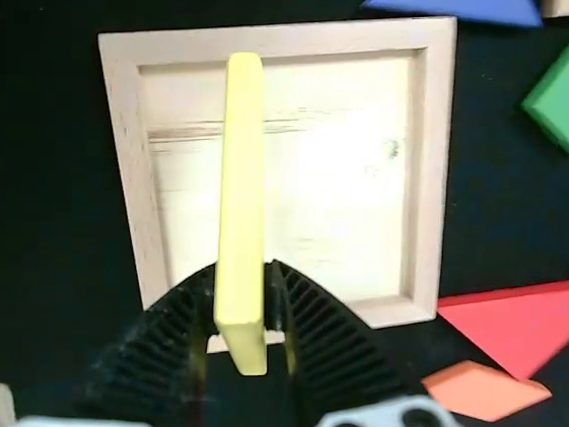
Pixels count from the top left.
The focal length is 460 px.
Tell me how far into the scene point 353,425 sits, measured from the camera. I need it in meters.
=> 0.077 m.
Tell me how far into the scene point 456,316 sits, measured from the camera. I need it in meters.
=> 0.222 m.
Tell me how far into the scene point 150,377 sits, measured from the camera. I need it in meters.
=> 0.088 m.
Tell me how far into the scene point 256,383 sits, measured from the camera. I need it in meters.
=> 0.210 m.
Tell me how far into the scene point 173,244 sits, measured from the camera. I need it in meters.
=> 0.178 m.
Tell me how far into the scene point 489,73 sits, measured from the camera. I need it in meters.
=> 0.189 m.
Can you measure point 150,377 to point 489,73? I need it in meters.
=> 0.172 m.
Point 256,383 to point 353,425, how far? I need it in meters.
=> 0.142 m.
